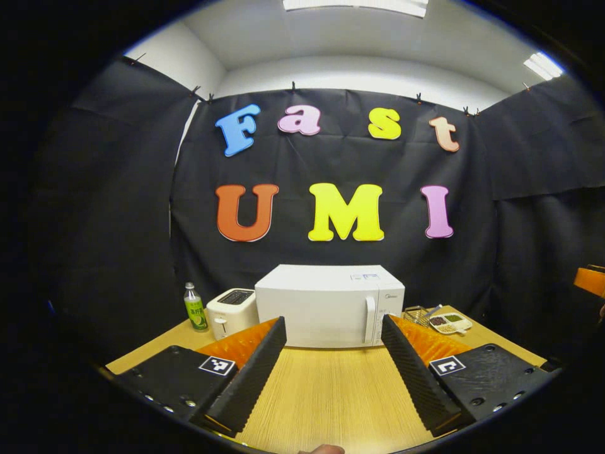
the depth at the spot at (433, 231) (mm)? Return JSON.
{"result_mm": 789}
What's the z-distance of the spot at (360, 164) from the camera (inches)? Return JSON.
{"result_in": 34.1}
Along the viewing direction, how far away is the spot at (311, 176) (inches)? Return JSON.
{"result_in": 34.8}
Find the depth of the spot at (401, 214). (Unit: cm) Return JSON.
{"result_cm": 82.8}
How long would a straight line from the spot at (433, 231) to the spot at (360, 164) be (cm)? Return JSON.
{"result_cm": 49.5}
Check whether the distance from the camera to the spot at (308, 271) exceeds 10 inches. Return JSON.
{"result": true}
